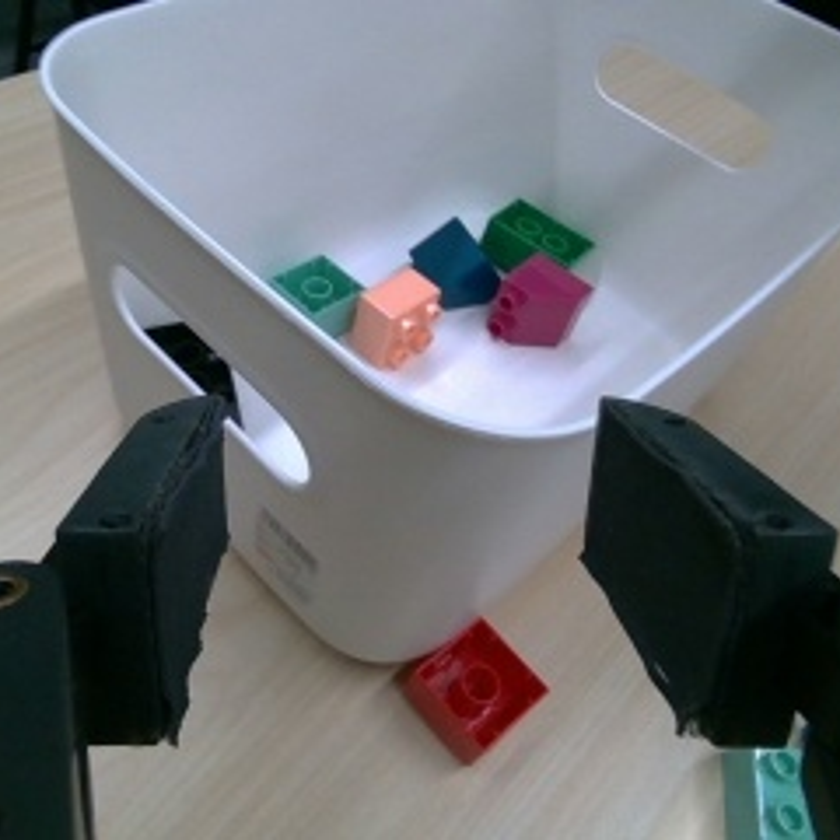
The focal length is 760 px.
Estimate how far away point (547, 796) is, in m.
0.24
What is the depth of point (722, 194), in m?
0.33
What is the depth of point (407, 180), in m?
0.37
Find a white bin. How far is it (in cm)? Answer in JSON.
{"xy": [288, 131], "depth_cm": 29.7}
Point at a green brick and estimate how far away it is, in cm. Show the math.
Pixel: (523, 232)
Opposite edges: (489, 220), (570, 269)
Size in pixels = √((570 − 489)² + (269 − 220)²) = 95 px
Actual size ≈ 4.6 cm
Distance from the camera = focal length × actual size / size in pixels = 760 × 4.6 / 95 = 36.8 cm
